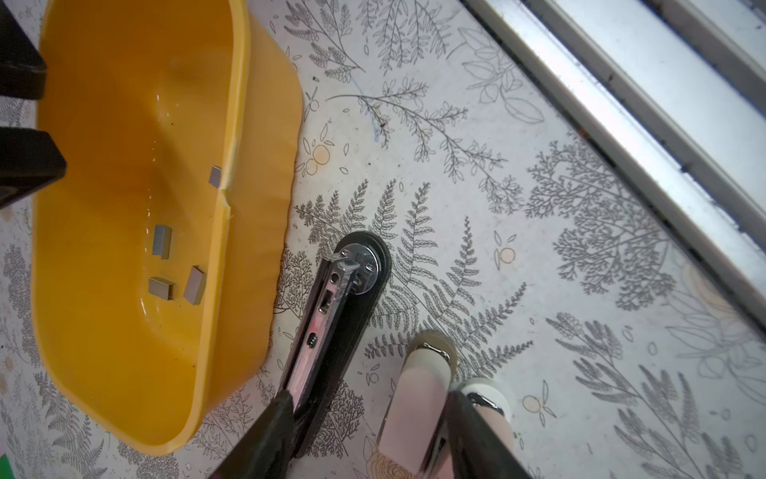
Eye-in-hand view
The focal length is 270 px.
**Question:** Which is in closer range of the fingertips, the open black-and-pink stapler at pixel <331, 306> or the yellow tray at pixel <261, 145>?
**Answer:** The open black-and-pink stapler is nearest.

